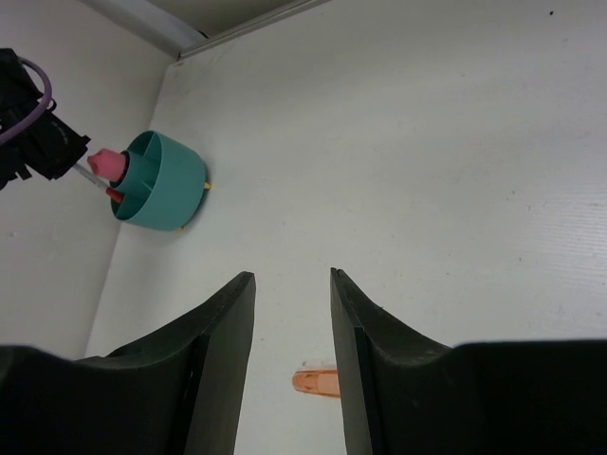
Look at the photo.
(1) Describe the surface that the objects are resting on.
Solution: The objects are on a plain, pale grey or white flat surface.
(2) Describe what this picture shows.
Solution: Two dark gripper fingers point over a pale surface toward an orange-pink strip-like object, while a teal container holding pink and red items sits at the upper left beside a black device with a purple cable.
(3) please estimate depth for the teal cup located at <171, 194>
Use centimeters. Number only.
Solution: 54.1
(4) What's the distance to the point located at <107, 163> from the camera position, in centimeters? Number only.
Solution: 52.1
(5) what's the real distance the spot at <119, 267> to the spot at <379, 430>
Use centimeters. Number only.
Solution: 77.1
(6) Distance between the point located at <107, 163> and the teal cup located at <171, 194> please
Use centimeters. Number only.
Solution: 9.5
